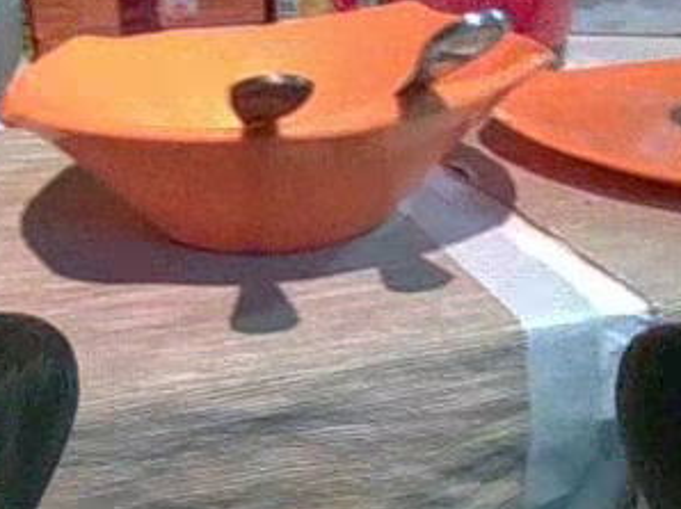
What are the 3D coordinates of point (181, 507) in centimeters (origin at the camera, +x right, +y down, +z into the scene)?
(-4.2, 6.7, 24.3)

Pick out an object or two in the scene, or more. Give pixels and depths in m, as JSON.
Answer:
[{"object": "spoon", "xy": [449, 55], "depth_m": 0.227}]

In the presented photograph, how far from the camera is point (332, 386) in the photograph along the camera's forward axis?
242mm

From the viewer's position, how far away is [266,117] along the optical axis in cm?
23.3

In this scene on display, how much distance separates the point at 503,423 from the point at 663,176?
11.2 centimetres

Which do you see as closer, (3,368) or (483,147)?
(3,368)

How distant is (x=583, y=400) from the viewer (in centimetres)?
26.4

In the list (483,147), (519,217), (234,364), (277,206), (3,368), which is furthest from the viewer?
(483,147)

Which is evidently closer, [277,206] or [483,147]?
[277,206]

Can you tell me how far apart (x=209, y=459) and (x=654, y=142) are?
0.225 meters

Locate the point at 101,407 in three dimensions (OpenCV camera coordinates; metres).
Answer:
(-0.060, 0.039, 0.230)

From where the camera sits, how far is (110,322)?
265 millimetres

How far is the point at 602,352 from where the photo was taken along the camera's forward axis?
0.260 meters

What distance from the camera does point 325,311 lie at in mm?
266

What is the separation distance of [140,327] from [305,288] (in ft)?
0.168

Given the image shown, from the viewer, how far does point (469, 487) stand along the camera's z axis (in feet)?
0.854

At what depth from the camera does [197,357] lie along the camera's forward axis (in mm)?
245

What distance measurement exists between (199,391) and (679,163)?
0.667 feet
